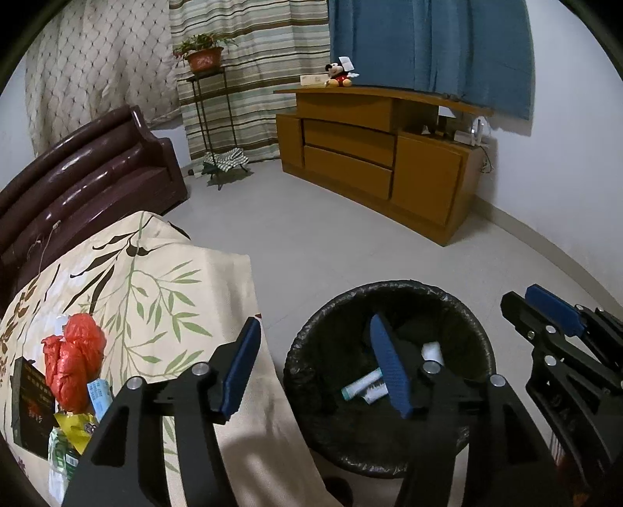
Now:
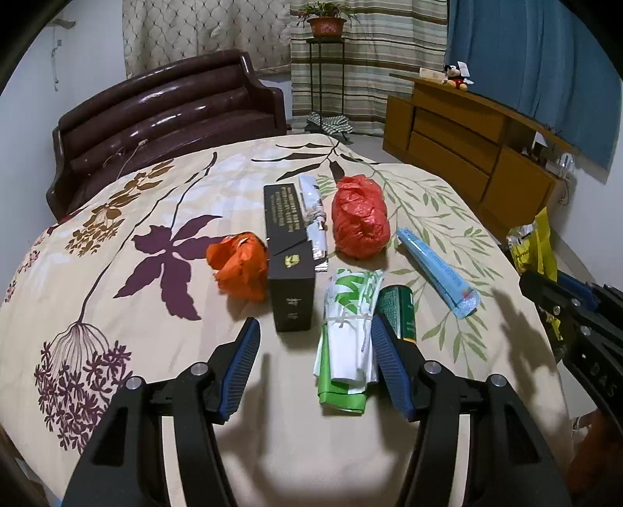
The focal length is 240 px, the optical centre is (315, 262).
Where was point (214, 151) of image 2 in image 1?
[60, 261]
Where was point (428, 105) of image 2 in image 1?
[313, 114]
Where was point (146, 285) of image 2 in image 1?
out of view
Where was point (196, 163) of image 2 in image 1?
[46, 283]
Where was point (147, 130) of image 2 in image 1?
[59, 209]
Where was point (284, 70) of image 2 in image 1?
[175, 115]
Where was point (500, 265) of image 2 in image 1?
hidden
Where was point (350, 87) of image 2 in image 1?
[240, 116]
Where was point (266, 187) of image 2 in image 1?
[15, 362]
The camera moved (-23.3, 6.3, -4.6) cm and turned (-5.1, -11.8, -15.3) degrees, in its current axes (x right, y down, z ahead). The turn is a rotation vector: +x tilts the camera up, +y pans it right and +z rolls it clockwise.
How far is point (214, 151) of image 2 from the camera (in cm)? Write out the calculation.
Match in image 1: (60, 261)
Lens distortion: too large to triangulate
Estimated depth ≈ 40.6 cm
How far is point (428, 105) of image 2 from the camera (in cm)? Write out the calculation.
Match in image 1: (313, 114)
Lens distortion: too large to triangulate
Estimated depth ≈ 111.4 cm
